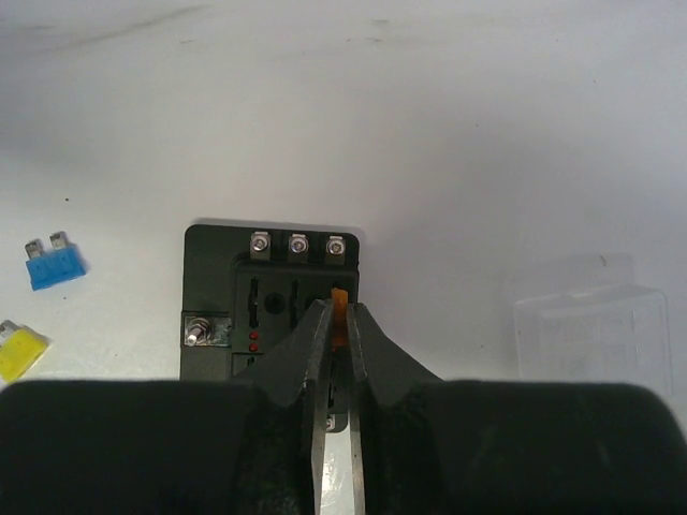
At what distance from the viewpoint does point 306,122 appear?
174 mm

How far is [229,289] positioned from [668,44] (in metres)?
0.221

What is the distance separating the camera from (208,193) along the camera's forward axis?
0.172 m

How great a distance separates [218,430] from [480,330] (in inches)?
6.59

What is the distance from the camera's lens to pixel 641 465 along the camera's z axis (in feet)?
0.098

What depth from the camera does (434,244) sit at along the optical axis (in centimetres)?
18.3

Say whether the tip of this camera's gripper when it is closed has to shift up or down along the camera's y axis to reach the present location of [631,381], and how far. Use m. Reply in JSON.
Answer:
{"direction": "down", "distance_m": 0.040}

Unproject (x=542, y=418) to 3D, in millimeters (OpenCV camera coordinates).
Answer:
(15, 12, 32)

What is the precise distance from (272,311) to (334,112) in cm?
8.5

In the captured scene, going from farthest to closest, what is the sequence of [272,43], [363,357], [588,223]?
[588,223] → [272,43] → [363,357]

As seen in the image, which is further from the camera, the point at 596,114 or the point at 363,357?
the point at 596,114

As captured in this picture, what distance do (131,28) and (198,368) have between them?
0.451ft

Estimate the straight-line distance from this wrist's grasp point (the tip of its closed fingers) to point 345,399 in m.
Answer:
0.042

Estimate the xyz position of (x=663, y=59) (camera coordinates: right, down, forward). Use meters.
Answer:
(0.143, -0.090, 0.188)

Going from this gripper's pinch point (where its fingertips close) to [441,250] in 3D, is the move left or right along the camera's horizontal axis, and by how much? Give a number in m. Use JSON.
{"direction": "right", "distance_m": 0.047}

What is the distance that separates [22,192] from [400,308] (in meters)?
0.160

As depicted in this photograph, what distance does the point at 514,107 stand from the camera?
18.3 centimetres

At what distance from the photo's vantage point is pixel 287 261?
17.1cm

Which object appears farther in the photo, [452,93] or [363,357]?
[452,93]

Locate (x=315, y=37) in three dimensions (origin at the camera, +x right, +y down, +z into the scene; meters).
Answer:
(-0.013, -0.091, 0.171)

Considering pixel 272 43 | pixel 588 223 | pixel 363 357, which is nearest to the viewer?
pixel 363 357

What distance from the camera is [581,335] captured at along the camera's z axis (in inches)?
7.63

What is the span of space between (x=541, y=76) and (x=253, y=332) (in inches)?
6.44

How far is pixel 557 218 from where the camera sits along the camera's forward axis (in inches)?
7.43

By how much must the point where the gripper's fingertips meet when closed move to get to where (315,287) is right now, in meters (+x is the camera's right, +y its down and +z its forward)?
(-0.006, -0.008, 0.014)

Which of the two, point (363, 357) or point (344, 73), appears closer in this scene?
point (363, 357)

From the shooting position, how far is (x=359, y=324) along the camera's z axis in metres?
0.118
